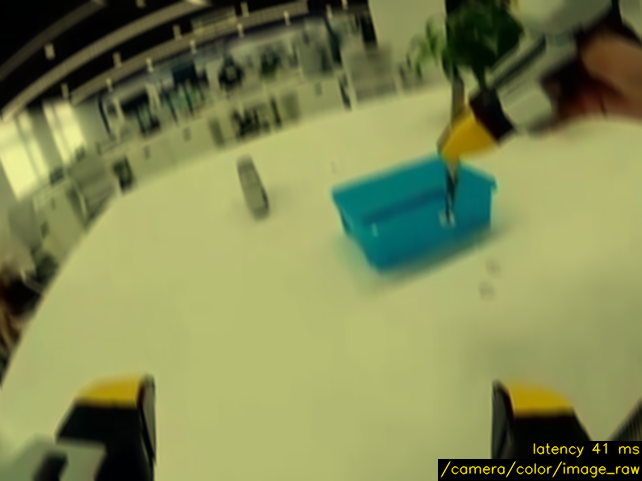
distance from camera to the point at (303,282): 0.3 meters
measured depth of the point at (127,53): 4.1 meters
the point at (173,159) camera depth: 2.4 meters
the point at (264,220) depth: 0.5 meters
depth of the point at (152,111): 4.6 meters
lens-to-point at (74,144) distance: 4.4 meters
